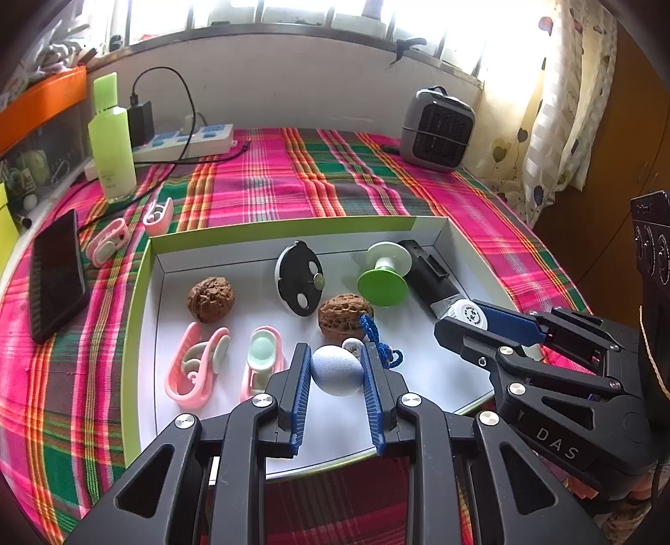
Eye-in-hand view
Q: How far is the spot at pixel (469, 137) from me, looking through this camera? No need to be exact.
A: 33 centimetres
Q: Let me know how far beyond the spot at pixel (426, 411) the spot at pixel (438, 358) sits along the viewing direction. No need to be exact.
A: 9 centimetres
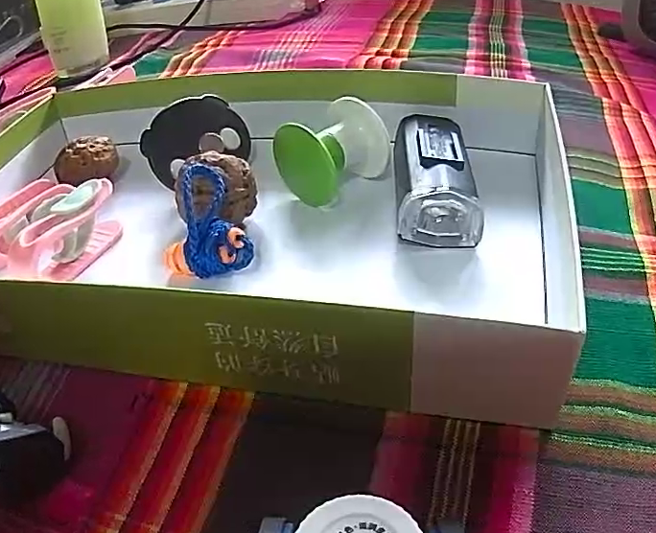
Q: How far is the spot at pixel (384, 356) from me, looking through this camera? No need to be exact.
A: 13 centimetres
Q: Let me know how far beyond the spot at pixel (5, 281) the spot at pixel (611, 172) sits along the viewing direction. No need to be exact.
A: 8 centimetres
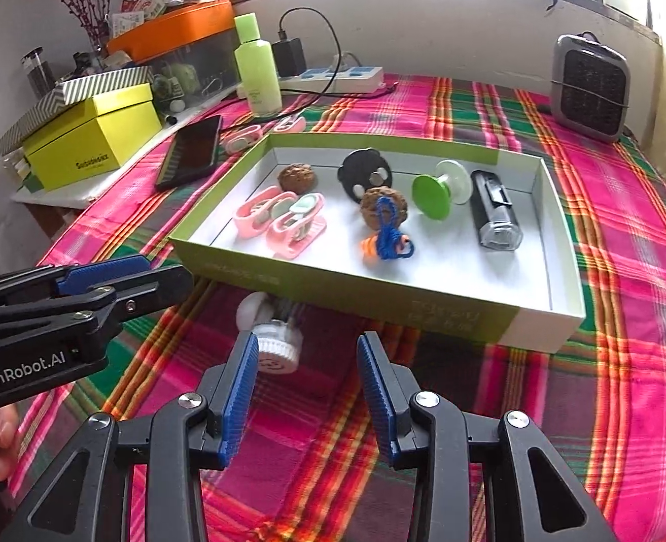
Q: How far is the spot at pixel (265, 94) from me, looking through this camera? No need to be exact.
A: 37 centimetres
